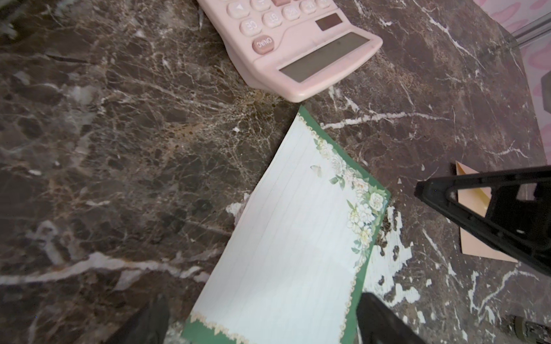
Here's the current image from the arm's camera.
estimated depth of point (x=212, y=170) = 144 millimeters
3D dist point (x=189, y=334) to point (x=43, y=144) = 121 millimeters
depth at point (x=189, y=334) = 120 millimeters
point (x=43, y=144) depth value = 104 millimeters
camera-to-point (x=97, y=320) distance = 101 millimeters
